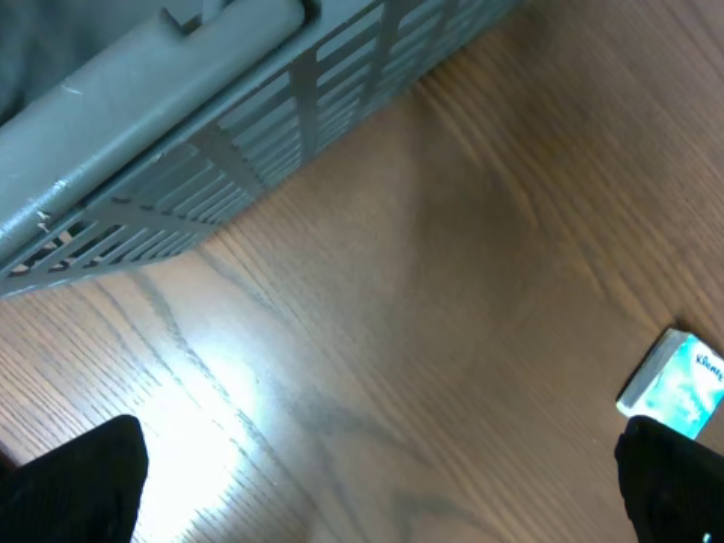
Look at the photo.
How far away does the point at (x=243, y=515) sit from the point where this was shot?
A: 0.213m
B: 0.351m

B

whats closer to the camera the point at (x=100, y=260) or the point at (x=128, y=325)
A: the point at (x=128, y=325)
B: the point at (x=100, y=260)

B

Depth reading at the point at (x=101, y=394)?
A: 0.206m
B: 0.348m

B

